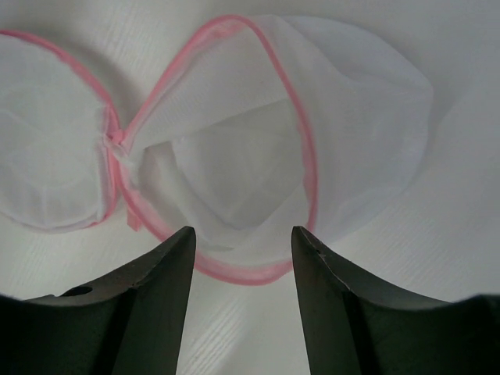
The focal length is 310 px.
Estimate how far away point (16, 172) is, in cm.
27.2
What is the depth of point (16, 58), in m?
0.239
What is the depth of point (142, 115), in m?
0.227
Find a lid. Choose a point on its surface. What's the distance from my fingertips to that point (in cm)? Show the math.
Where the fingertips would meet: pixel (242, 231), depth ≈ 14.9 cm
Lid: pixel (47, 133), depth ≈ 25.5 cm
Ahead = object depth - fingertip depth = 25.5 - 14.9 = 10.6 cm
Right of the fingertips ≈ -16.7 cm
Down from the fingertips ≈ -6.8 cm
Straight-line distance = √(ahead² + right² + down²) = √(10.6² + (-16.7)² + (-6.8)²) = 20.9 cm
